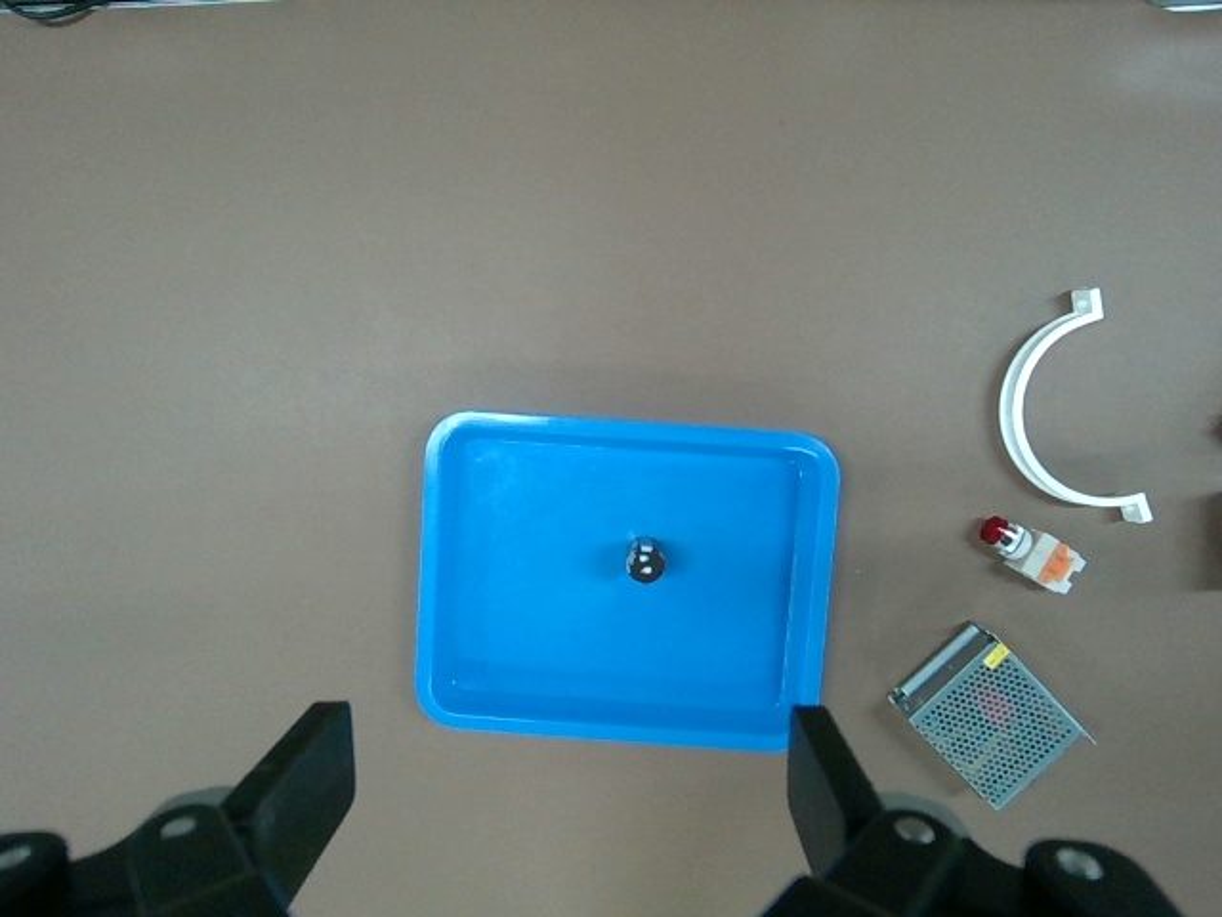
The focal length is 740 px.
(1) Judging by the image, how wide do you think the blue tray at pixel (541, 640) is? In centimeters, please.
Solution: 33.2 cm.
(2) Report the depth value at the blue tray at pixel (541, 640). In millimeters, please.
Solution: 633 mm.
